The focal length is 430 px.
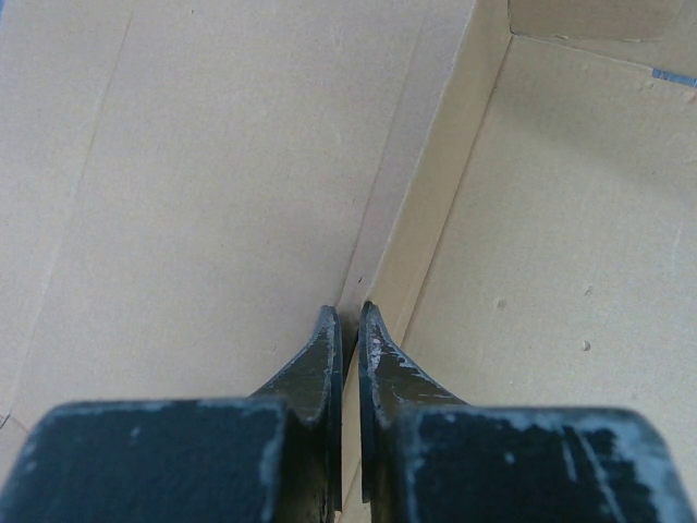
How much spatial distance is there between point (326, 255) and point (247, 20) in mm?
101

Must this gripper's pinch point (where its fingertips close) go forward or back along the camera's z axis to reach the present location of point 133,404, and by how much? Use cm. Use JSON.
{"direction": "back", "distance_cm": 11.5}

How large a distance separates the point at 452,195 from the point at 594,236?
0.198 ft

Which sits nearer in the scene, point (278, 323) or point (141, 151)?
point (278, 323)

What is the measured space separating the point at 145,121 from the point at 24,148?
67 millimetres

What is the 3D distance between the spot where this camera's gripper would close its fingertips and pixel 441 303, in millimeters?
52

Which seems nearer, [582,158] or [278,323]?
[278,323]

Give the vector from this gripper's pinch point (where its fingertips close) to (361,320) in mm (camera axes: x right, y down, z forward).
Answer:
(4, -1, -20)

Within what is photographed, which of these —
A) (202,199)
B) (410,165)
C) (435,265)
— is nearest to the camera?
(410,165)

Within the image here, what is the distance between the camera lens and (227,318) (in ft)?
0.507

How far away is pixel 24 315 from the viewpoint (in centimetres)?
18.5

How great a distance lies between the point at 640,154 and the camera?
17.2cm

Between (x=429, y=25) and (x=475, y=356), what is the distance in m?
0.128

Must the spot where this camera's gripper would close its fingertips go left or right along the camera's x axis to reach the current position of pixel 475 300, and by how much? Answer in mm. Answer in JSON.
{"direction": "right", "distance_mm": 54}

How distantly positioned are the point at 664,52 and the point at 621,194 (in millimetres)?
60

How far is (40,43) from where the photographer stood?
0.660 feet

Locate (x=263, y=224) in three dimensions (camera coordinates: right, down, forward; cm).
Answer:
(-3.3, -1.3, 15.2)

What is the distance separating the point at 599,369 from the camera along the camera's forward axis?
0.565 feet

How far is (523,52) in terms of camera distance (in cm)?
18.0

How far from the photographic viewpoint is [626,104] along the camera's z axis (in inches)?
6.84

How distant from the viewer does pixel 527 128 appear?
0.180 m

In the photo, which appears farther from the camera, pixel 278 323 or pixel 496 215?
pixel 496 215

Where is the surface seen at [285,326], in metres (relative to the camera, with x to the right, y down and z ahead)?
(-0.024, 0.022, 0.146)

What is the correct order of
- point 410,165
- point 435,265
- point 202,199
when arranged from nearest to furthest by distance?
point 410,165, point 202,199, point 435,265

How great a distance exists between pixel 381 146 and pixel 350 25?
1.86 inches

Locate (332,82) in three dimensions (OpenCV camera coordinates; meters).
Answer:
(-0.008, -0.063, 0.149)

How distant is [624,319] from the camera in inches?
6.74
